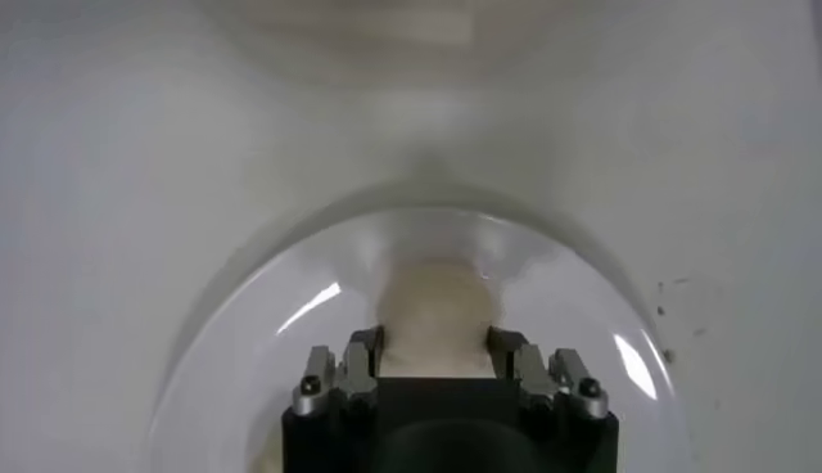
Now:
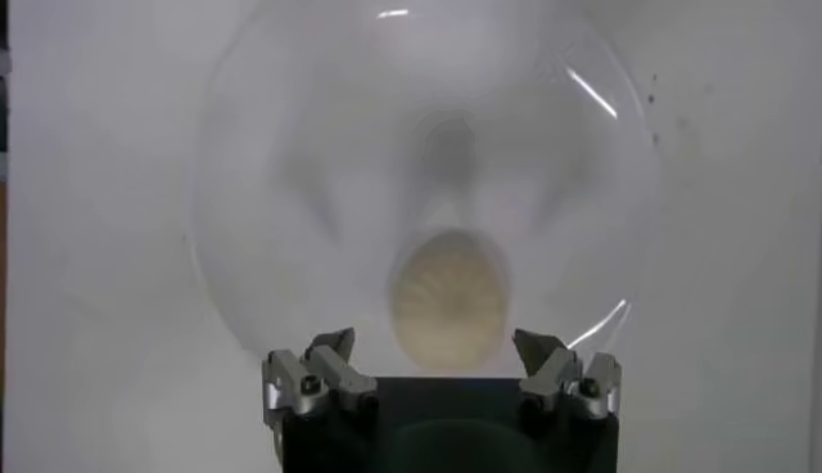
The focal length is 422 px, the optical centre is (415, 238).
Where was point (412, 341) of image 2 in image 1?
out of view
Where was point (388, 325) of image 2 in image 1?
out of view
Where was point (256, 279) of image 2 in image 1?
out of view
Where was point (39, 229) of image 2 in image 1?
out of view
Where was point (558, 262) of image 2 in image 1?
out of view
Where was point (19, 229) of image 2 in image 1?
out of view
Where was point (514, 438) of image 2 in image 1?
on the gripper
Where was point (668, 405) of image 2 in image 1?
out of view
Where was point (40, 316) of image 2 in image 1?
out of view
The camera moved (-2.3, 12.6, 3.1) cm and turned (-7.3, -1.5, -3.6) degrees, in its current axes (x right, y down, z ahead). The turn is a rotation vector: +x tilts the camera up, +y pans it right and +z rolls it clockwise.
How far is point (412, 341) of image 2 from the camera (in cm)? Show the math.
Same point in image 1: out of view, so can't triangulate
Depth by eye ≈ 28.6 cm
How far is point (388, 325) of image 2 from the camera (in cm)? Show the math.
Same point in image 1: out of view, so can't triangulate
Depth by eye ≈ 28.5 cm
